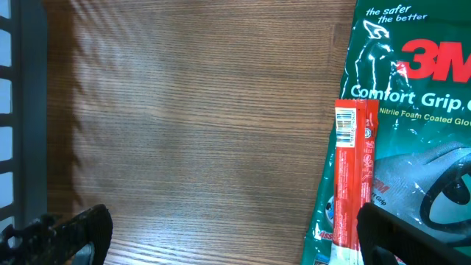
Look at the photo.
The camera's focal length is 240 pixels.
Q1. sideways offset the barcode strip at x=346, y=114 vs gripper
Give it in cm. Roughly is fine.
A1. Should be 9 cm to the right.

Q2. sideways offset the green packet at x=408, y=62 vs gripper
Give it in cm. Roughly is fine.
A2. Should be 13 cm to the right.

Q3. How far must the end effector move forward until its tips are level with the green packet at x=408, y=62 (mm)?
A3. 116 mm ahead.

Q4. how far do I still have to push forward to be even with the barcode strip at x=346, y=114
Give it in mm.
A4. Roughly 110 mm ahead of the tips.

